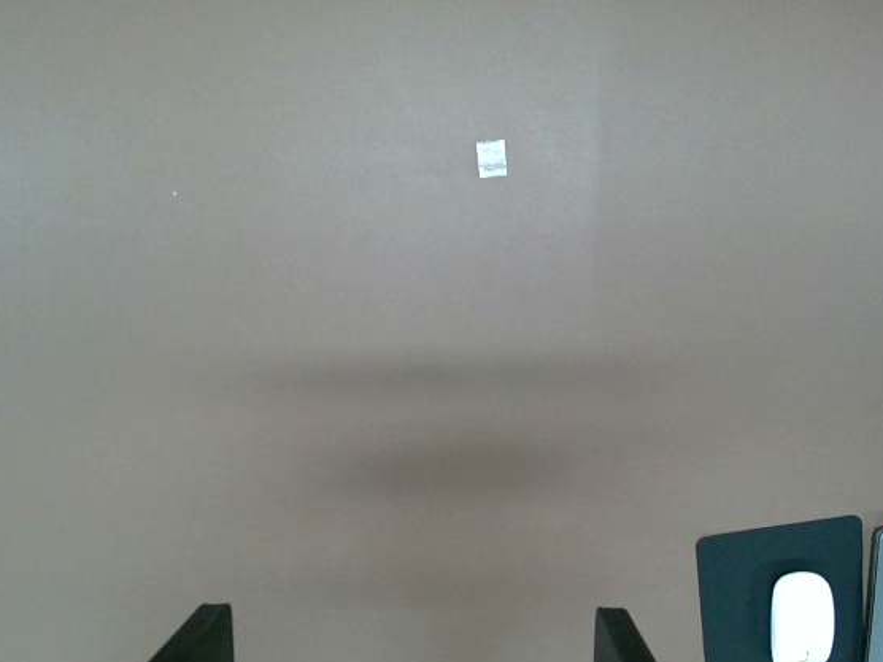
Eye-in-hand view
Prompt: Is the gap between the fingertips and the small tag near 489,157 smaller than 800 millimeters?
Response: Yes.

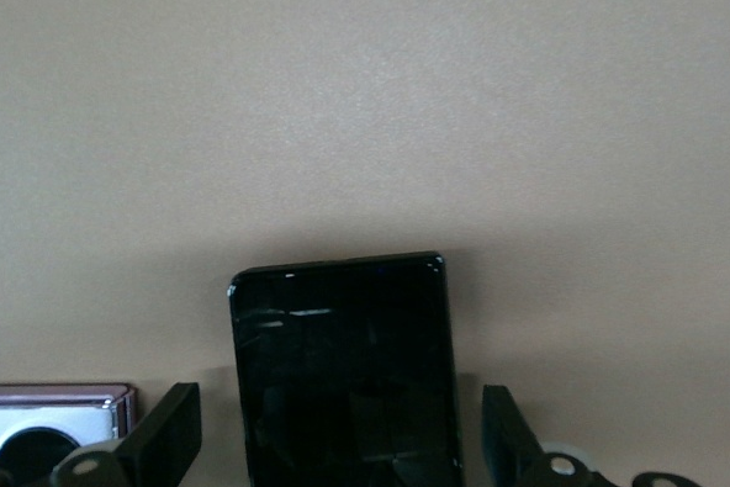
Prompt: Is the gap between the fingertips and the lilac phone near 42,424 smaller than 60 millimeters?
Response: No.

